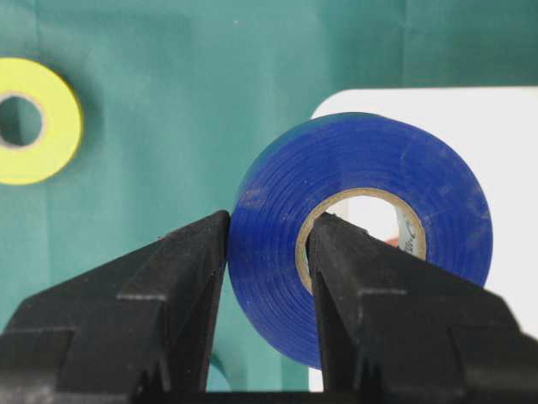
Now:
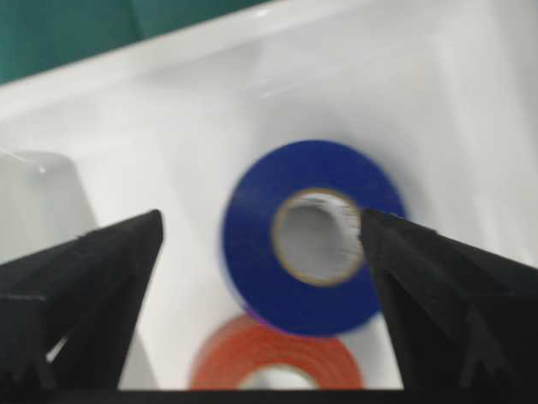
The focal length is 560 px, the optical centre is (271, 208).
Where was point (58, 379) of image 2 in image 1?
on the gripper
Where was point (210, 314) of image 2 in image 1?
[376, 228]
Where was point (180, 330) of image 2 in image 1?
hidden
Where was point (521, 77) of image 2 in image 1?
out of view
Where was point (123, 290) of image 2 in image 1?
on the gripper
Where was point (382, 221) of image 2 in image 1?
on the gripper
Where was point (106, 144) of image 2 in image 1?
hidden
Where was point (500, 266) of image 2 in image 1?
on the gripper
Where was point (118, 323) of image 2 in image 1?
on the gripper
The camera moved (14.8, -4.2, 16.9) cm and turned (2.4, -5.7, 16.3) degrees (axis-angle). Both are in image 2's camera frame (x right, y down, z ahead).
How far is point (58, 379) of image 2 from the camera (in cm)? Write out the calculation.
Same point in image 1: it moves with the camera, so can't triangulate
Depth ≈ 11.5 cm
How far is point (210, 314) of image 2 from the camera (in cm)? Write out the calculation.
Same point in image 1: (376, 228)
Lens distortion: small
Without the rotation = (376, 228) rotated by (-2.4, 5.7, -16.3) degrees = (439, 213)
Disparity in x = 439 − 210 = 229 px
Pixels from centre = 439 − 271 = 168 px
Depth = (focal length × move right − pixels from centre × move ahead) ÷ disparity = (560 × 14.8 − 168 × 16.9) ÷ 229 = (8288 − 2839.2) ÷ 229 = 5448.8 ÷ 229 = 23.8 cm
